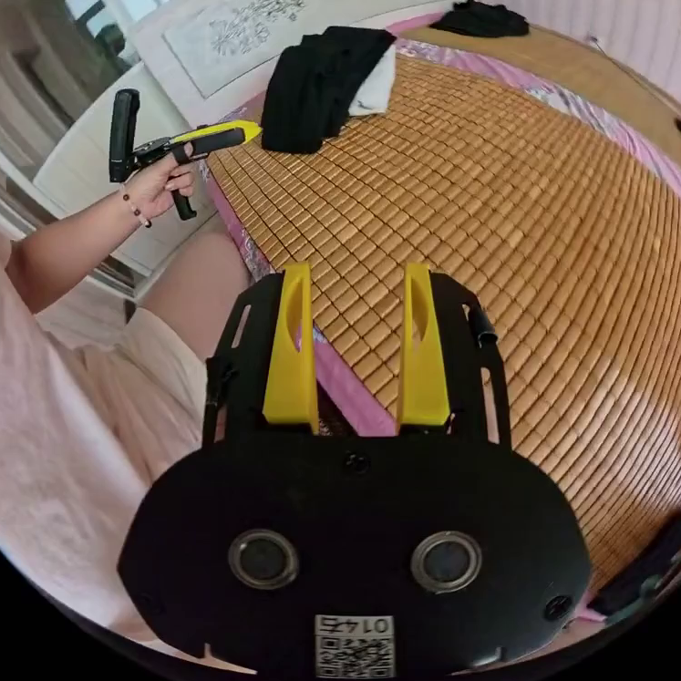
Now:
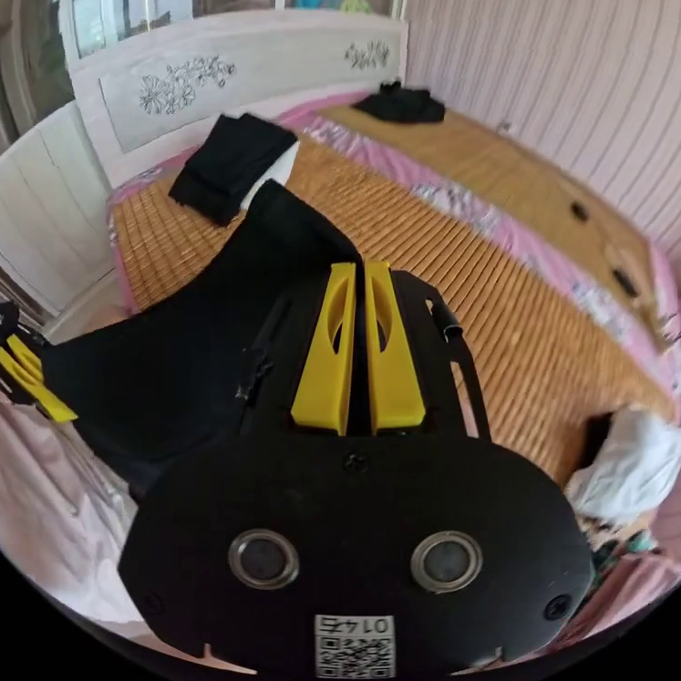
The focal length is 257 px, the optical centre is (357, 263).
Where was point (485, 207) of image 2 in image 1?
[599, 111]
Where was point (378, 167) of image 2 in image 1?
[481, 72]
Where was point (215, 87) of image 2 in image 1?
[287, 21]
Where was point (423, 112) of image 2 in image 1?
[506, 25]
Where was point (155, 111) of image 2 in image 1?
[230, 52]
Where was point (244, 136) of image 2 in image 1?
[338, 46]
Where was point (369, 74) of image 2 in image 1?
out of view
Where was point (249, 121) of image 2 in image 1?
[336, 34]
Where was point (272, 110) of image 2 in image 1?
hidden
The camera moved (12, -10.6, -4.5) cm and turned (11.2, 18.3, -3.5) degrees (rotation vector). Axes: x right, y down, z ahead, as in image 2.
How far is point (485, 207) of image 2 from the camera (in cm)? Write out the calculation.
Match in image 1: (599, 111)
Lens distortion: too large to triangulate
Estimated depth ≈ 82.3 cm
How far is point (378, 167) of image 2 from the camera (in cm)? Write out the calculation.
Match in image 1: (481, 72)
Lens distortion: too large to triangulate
Estimated depth ≈ 92.4 cm
